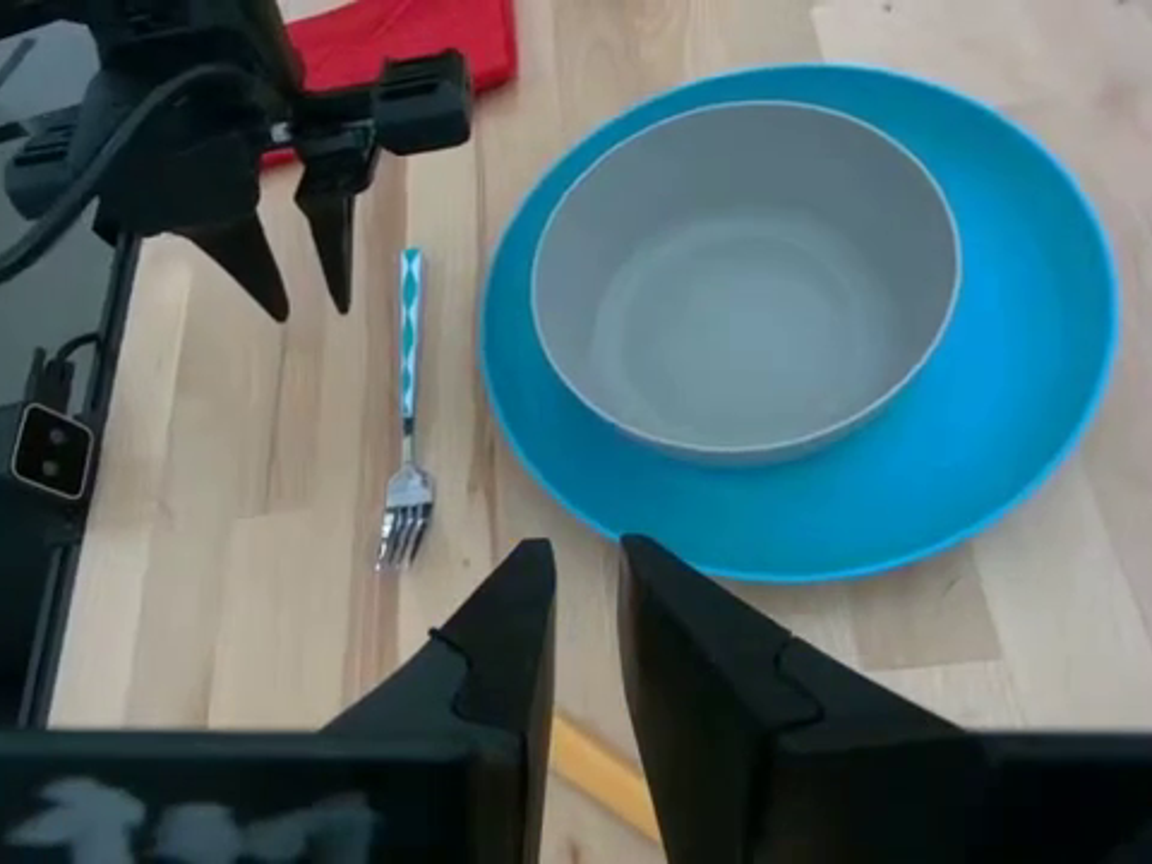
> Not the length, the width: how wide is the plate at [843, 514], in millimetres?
245 millimetres
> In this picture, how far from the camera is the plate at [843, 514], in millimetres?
298 millimetres
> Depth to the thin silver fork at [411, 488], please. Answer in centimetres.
36.5 centimetres
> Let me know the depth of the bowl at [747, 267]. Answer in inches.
14.0 inches
